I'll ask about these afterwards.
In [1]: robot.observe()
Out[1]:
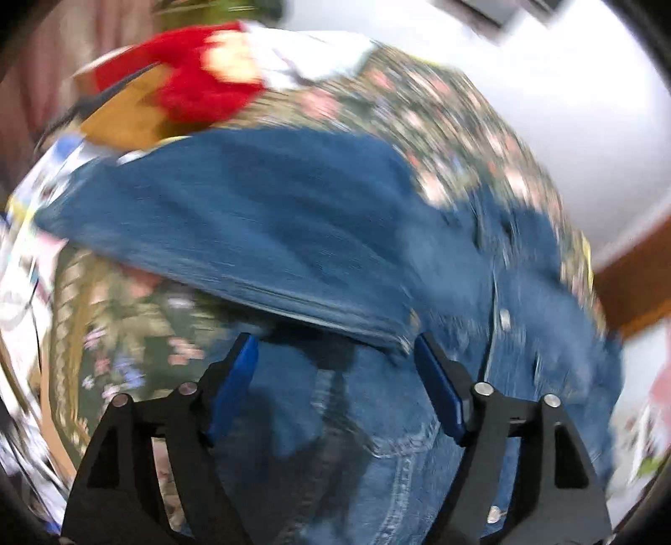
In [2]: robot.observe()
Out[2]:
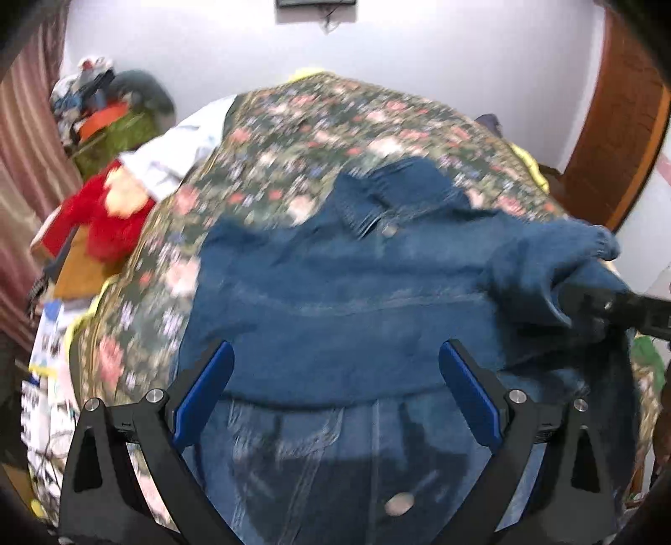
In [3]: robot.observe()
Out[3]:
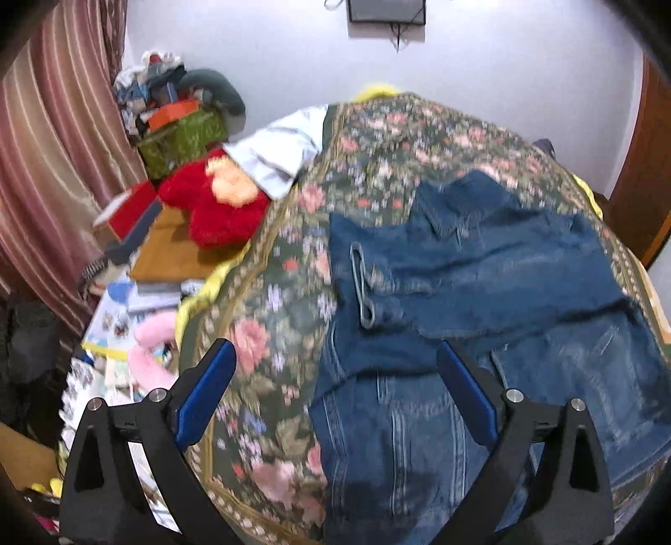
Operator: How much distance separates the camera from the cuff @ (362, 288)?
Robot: 27.3 cm
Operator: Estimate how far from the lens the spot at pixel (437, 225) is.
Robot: 38.7 cm
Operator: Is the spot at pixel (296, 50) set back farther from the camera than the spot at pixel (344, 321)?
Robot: Yep
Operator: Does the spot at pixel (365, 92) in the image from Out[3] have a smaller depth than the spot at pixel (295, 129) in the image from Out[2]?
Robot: Nope
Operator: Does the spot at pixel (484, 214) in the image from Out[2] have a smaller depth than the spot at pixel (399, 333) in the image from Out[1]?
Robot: Nope
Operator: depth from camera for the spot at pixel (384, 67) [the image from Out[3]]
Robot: 110.4 cm
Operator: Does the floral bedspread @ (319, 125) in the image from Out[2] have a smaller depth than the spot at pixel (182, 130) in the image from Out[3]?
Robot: Yep
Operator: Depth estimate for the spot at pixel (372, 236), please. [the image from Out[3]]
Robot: 34.9 cm
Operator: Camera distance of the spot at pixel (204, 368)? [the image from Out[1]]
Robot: 13.8 cm
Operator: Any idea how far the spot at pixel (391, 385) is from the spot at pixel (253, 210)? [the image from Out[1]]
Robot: 17.2 cm
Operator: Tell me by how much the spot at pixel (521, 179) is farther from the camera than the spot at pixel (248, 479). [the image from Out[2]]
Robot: 23.7 cm
